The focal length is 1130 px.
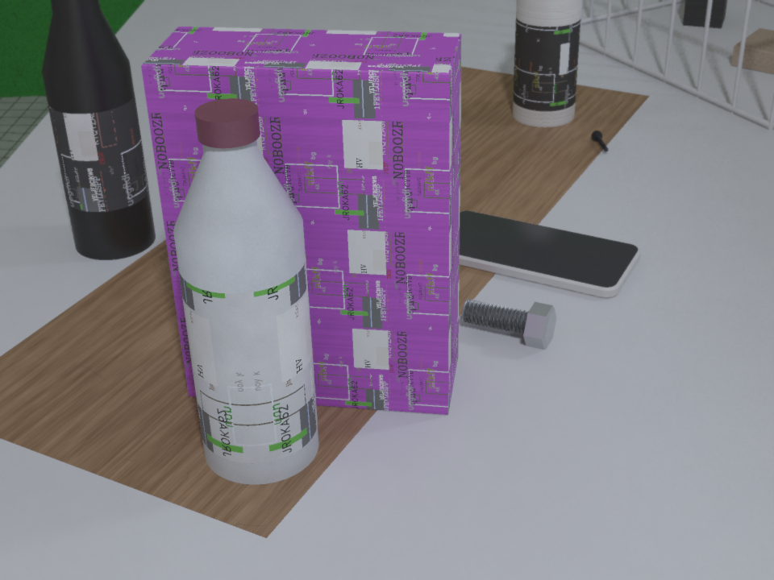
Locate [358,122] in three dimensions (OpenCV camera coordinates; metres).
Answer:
(-0.015, -0.085, 0.573)

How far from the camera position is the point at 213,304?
55.6 cm

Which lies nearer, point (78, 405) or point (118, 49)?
point (78, 405)

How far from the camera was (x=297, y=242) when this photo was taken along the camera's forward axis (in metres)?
0.560

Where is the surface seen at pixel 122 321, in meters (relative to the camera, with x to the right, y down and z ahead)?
(-0.178, 0.021, 0.759)

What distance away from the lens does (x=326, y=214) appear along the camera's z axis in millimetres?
604

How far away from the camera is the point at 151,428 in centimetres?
65.8

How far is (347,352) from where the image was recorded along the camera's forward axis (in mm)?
649

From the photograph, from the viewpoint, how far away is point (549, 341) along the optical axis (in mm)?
720

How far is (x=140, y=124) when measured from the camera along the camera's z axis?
1.049 meters

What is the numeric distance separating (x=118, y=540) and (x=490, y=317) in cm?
27.3

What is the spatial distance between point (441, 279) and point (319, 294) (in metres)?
0.070

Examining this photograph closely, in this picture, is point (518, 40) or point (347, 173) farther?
point (518, 40)

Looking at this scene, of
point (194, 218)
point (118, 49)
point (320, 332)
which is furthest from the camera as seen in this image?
point (118, 49)

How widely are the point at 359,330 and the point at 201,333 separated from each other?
10.4 centimetres

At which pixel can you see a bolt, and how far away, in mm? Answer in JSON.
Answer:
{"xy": [598, 138], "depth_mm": 980}

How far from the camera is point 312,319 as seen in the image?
64.0 cm

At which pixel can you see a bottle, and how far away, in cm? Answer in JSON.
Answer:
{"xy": [246, 304], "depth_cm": 55.4}

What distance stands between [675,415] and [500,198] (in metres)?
0.294
